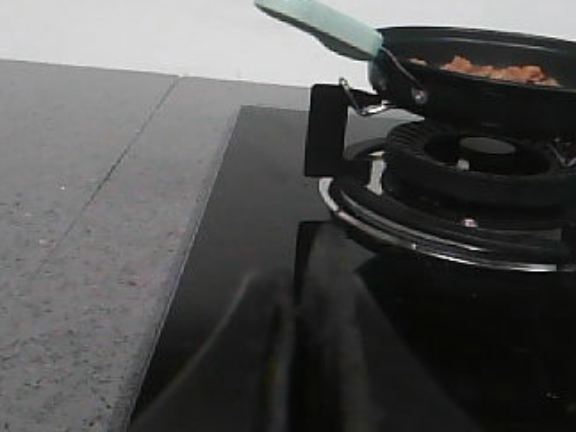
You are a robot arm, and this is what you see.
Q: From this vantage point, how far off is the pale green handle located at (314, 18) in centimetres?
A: 35.5
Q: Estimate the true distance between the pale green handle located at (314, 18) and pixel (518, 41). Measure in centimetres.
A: 20.9
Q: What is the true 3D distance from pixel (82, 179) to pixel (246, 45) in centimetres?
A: 28.0
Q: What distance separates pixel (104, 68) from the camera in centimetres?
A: 73.7
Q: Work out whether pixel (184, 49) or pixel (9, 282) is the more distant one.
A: pixel (184, 49)
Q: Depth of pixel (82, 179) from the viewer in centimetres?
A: 48.6
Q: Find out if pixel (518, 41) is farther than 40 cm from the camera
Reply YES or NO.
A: YES
